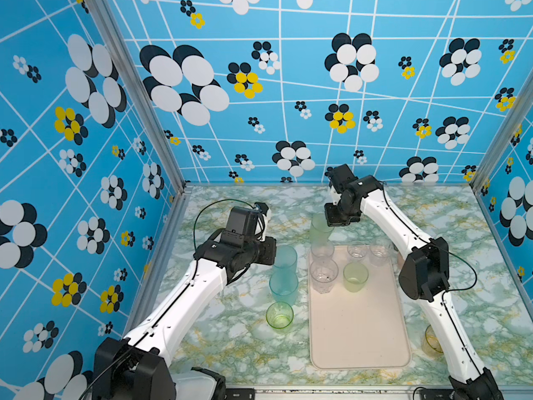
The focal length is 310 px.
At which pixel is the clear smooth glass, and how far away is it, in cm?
(323, 272), 95.7 cm
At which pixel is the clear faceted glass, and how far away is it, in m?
(380, 249), 1.009 m
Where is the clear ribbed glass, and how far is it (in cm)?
(357, 251), 100.9 cm
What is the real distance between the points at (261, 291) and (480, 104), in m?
0.923
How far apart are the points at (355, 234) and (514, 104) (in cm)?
65.4
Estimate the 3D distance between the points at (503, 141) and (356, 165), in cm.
50.9
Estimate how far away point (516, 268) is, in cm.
103.1
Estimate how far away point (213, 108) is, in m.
1.018
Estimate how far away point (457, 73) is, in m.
0.930
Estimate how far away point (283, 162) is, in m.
1.195
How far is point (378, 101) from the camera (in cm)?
100.4
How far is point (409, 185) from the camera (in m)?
1.231
